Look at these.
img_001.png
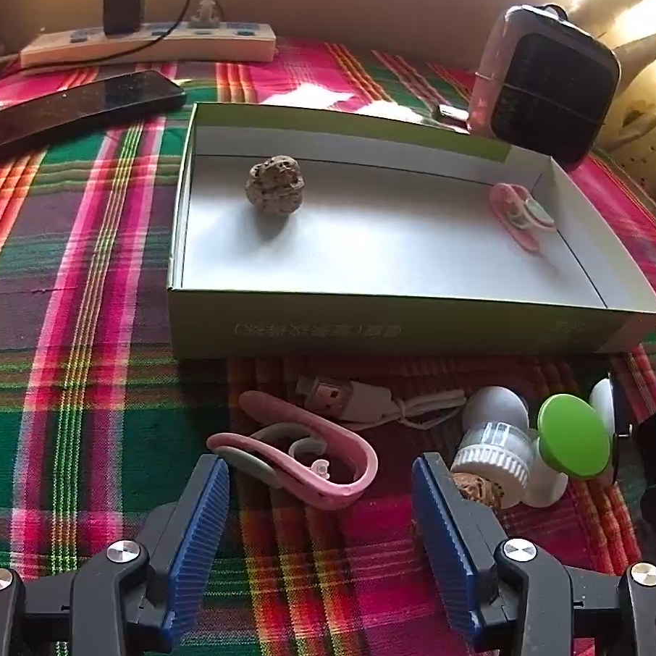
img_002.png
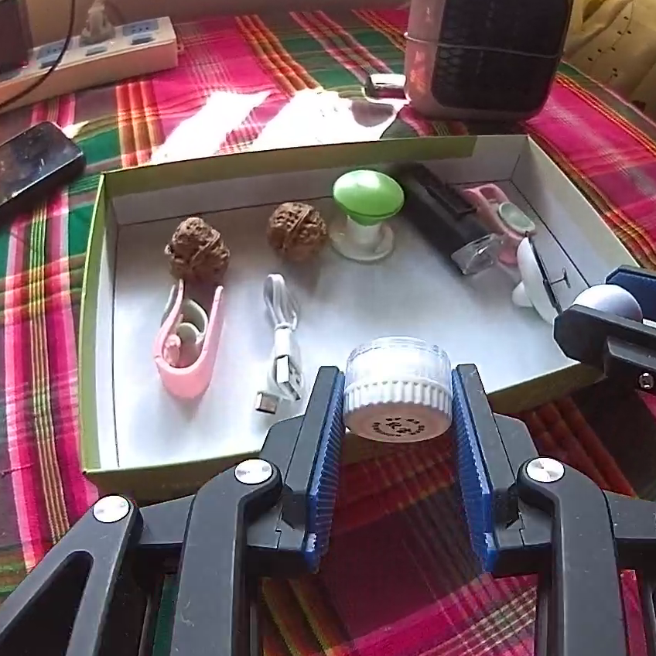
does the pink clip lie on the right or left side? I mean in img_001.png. Right
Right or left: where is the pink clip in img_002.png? Left
